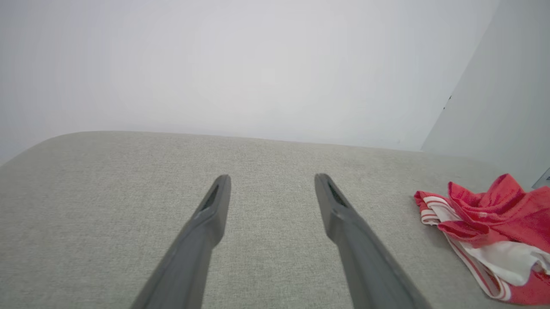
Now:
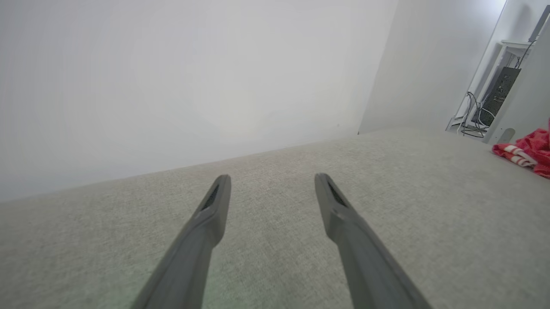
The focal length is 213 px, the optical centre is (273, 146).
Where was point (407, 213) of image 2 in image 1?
[393, 181]
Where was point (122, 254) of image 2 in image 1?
[264, 155]
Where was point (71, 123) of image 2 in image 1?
[234, 102]
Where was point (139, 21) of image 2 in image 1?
[279, 56]
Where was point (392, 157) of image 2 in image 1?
[412, 162]
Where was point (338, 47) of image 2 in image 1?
[408, 80]
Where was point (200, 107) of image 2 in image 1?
[297, 106]
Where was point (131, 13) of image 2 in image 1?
[277, 52]
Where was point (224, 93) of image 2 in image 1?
[314, 100]
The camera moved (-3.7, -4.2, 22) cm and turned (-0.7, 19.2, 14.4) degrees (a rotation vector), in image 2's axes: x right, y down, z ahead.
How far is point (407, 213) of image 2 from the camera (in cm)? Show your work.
Same point in image 1: (393, 181)
Lens distortion: small
Without the rotation = (393, 181) rotated by (0.7, -19.2, -14.4) degrees = (316, 155)
Shift in x = 316 − 407 = -91 px
Pixels from centre = 316 − 273 = 43 px
Depth = (focal length × move right − pixels from centre × move ahead) ÷ shift = (213 × (-3.7) − 43 × 22) ÷ (-91) = (-788.1 − 946) ÷ (-91) = -1734.1 ÷ (-91) = 19.1 cm
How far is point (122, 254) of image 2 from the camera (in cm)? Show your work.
Same point in image 1: (264, 155)
Lens distortion: small
Without the rotation = (264, 155) rotated by (0.7, -19.2, -14.4) degrees = (192, 164)
Shift in y = 164 − 254 = -90 px
Pixels from centre = 164 − 146 = 18 px
Depth = (focal length × move down − pixels from centre × move ahead) ÷ shift = (213 × (-4.2) − 18 × 22) ÷ (-90) = (-894.6 − 396) ÷ (-90) = -1290.6 ÷ (-90) = 14.3 cm
